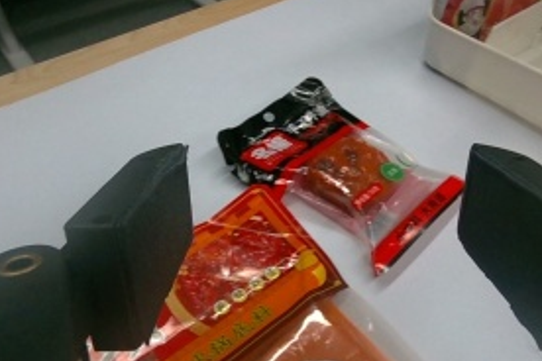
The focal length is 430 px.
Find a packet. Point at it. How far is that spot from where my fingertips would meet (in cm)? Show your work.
Where the fingertips would meet: at (319, 174), depth ~ 10.8 cm
Packet: at (305, 148), depth ~ 30.7 cm
Forward = object depth - fingertip depth = 30.7 - 10.8 = 19.9 cm
Right of the fingertips ~ -0.1 cm
Down from the fingertips ~ -2.7 cm
Total distance = sqrt(forward**2 + right**2 + down**2) = sqrt(19.9**2 + (-0.1)**2 + (-2.7)**2) = 20.1 cm
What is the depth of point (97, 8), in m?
1.79
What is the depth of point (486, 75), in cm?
36.7
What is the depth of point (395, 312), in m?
0.24
